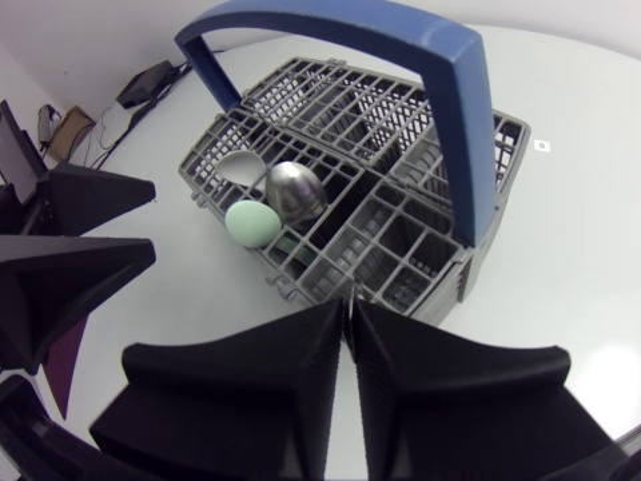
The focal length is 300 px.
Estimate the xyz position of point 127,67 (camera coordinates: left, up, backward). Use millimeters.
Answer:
(756, 632, -842)

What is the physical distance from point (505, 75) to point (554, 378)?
15.63 inches

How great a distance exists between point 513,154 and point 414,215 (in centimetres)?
6.1

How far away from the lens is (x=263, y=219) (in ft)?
0.47

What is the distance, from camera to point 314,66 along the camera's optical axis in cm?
22.5

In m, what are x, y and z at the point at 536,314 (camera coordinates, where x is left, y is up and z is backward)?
(-0.165, -0.061, -0.188)

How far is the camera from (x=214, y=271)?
1.081 feet

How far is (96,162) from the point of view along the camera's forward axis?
0.71 metres

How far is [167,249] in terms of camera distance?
38.2 cm

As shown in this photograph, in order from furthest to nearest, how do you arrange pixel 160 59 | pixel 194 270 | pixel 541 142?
pixel 160 59 → pixel 194 270 → pixel 541 142

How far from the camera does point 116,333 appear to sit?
14.28 inches

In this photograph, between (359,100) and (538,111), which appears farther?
(538,111)

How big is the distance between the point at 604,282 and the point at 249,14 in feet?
0.98

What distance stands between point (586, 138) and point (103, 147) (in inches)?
43.92

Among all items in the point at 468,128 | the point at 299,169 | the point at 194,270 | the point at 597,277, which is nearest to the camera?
the point at 468,128

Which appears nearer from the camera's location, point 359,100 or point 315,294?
point 315,294

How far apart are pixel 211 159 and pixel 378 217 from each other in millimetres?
143

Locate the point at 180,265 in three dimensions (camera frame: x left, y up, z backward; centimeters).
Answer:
(17.8, -3.3, -35.7)

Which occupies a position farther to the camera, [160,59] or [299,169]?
[160,59]

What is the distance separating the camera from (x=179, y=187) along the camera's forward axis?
431 millimetres

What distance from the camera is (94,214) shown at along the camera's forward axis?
158mm

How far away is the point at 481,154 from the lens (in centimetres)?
7.6

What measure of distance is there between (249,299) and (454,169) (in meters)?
0.25
